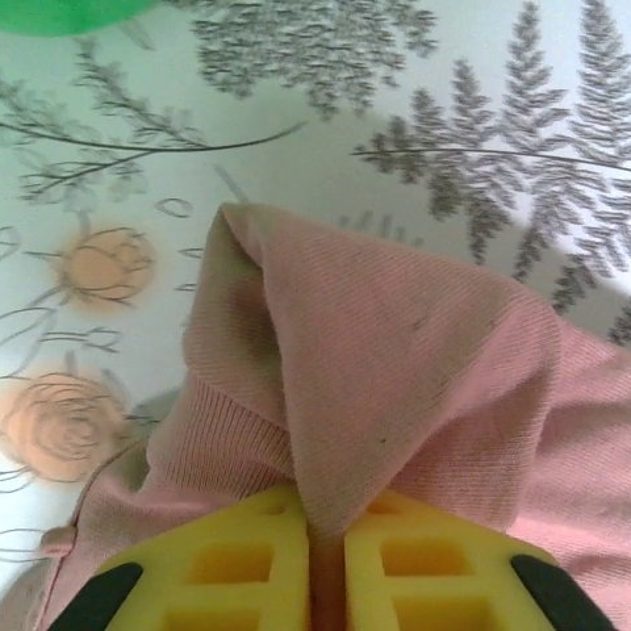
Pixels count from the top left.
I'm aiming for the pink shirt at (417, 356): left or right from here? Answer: That's right.
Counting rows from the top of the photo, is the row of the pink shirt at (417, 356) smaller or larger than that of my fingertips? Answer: The row number is smaller for the pink shirt at (417, 356).
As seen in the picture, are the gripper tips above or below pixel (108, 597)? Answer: The gripper tips appear above pixel (108, 597) in the picture.
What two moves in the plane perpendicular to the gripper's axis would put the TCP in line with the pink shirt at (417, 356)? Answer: You'd move 1.6 cm right and 2.6 cm up.
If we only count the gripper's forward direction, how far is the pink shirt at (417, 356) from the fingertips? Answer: Around 0.8 cm forward.
